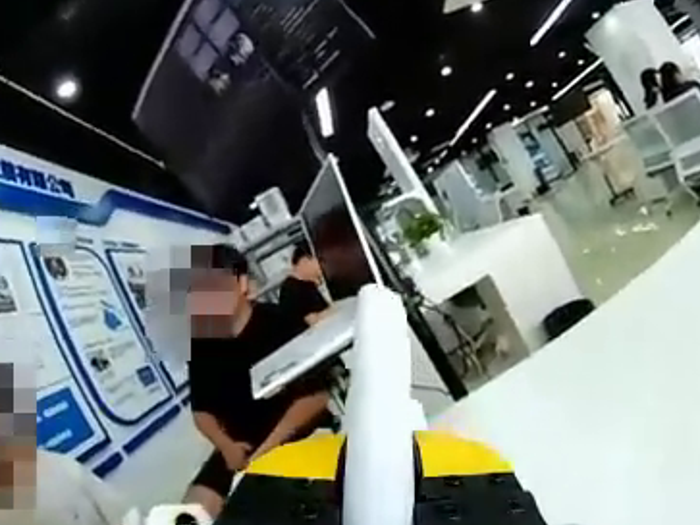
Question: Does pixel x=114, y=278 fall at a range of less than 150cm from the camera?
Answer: no

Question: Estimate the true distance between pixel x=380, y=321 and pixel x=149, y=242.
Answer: around 346cm

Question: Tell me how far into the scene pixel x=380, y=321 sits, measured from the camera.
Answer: around 12cm

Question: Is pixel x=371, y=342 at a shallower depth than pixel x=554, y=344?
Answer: yes

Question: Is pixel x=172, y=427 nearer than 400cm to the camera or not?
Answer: yes

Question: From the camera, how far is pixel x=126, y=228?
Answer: around 283cm

